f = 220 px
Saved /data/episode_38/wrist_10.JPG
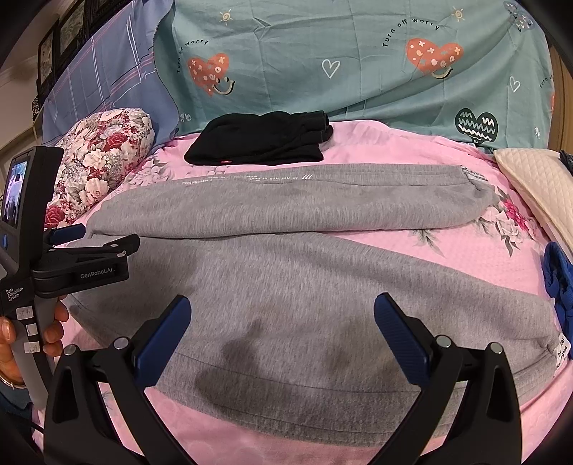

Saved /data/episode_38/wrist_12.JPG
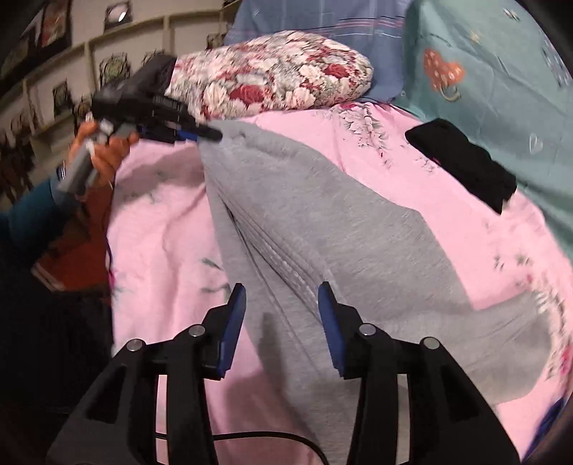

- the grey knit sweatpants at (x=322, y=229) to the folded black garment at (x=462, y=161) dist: 374 millimeters
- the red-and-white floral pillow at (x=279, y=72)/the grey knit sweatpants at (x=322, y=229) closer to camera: the grey knit sweatpants
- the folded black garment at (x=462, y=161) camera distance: 327 millimeters
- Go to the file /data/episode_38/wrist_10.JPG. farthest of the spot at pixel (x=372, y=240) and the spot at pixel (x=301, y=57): the spot at pixel (x=301, y=57)
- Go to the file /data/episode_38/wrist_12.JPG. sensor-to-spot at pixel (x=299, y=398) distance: 125 millimeters
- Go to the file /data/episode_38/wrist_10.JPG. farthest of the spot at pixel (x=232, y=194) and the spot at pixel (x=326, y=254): the spot at pixel (x=232, y=194)
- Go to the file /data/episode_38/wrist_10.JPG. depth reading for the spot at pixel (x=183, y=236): 247 millimeters
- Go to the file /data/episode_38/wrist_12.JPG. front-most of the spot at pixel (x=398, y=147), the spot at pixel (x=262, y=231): the spot at pixel (x=262, y=231)
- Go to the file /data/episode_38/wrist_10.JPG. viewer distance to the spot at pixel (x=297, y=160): 367 millimeters
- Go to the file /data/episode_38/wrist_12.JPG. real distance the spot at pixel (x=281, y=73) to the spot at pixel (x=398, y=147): 352 millimeters
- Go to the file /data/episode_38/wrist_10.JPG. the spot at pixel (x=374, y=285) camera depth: 183 millimeters
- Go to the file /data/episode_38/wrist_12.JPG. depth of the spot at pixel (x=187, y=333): 73 millimeters
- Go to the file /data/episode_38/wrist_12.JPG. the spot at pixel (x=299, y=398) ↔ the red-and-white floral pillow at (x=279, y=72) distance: 643 millimeters
